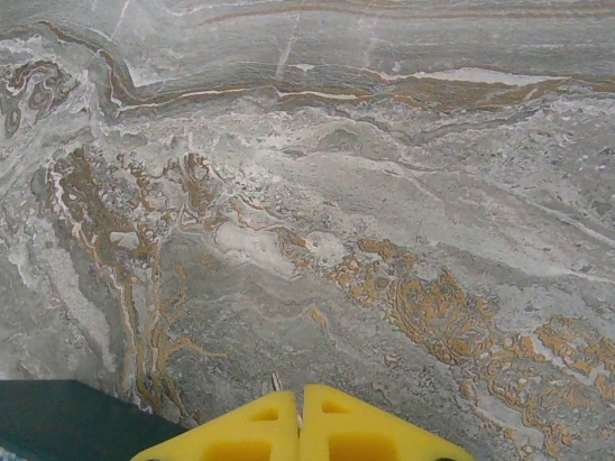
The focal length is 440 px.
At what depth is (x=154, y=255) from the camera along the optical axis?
19.2cm

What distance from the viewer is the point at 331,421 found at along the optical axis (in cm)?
7.5

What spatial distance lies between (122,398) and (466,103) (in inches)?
7.29

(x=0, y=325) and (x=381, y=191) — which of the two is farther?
(x=0, y=325)

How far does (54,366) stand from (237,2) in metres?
0.20

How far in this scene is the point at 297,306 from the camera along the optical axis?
17.0cm

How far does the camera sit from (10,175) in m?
0.23

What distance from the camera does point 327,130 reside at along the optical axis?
0.19m

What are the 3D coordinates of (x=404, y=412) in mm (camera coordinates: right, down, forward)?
(34, 63, 150)

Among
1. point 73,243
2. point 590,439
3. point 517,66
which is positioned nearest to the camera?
point 590,439

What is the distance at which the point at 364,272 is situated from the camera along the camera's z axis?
0.17m

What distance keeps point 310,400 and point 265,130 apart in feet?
0.46

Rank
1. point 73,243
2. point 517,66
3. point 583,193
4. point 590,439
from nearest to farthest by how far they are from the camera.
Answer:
1. point 590,439
2. point 583,193
3. point 517,66
4. point 73,243

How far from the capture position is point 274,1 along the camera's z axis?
223 millimetres

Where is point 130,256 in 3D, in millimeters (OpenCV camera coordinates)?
(-80, 12, 195)

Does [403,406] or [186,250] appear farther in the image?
[186,250]

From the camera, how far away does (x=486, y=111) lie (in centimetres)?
17.8

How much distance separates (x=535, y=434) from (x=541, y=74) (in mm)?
135

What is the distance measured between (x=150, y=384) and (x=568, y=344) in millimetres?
155

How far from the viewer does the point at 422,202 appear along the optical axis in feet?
0.57

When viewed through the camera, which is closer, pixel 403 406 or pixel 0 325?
pixel 403 406

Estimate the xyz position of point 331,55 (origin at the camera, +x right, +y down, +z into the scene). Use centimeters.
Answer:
(1.1, -8.0, 20.4)

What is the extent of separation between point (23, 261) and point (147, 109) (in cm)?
9.7
